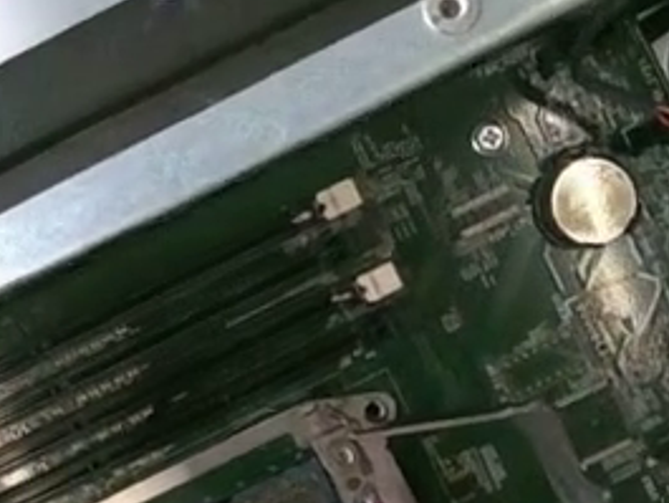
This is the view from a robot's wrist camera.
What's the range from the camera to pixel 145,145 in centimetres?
9.2 cm.
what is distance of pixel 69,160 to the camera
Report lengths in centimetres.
9.1 cm.
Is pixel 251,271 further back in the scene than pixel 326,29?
Yes.
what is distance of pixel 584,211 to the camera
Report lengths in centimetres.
24.6 cm.
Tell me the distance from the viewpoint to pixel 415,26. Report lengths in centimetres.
9.4 cm.
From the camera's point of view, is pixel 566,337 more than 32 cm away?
No.
